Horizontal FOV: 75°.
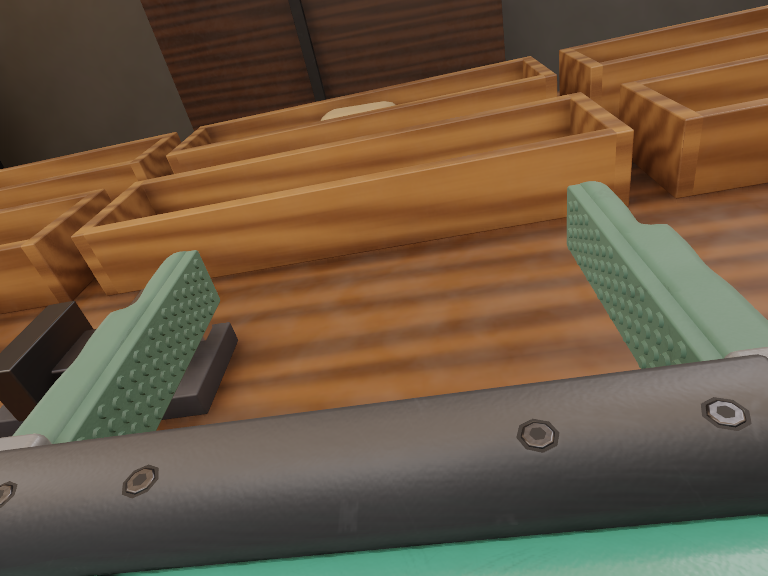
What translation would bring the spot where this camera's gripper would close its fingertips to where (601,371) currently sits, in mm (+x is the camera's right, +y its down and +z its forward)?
(165, 76, 222)

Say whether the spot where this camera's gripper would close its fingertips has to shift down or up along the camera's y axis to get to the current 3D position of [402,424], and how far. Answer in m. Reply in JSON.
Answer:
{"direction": "down", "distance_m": 0.030}

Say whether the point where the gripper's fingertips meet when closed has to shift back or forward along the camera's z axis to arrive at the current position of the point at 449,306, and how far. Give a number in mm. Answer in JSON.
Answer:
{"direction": "forward", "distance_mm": 329}

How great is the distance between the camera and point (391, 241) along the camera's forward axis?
598mm

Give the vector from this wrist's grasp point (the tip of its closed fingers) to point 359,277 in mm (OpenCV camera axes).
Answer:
(-27, 1, 409)

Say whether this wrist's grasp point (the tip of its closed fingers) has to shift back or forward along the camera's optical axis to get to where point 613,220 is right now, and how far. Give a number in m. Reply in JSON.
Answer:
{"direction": "back", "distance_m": 0.033}

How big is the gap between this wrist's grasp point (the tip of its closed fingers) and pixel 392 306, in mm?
350

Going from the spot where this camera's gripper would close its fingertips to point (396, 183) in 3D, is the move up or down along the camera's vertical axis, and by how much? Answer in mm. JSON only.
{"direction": "up", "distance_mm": 105}

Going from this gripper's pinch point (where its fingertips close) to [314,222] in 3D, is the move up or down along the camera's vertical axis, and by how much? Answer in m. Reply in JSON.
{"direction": "up", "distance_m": 0.065}

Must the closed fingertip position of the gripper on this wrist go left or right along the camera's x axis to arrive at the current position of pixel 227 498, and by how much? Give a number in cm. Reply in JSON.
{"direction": "left", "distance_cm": 1.8}

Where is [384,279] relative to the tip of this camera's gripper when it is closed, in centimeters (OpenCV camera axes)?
(0.2, 0.3, 39.4)

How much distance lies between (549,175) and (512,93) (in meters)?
0.301

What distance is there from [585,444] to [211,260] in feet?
2.012

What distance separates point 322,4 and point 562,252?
2.176m

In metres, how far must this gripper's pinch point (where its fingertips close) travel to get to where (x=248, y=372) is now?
0.345

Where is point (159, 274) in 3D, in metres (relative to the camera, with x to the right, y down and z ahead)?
(-0.064, -0.004, 0.142)

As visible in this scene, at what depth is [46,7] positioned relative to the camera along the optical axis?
266.9 centimetres

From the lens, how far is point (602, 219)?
4.76 inches

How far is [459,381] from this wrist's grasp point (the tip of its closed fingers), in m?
0.266

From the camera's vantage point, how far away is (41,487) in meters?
0.066
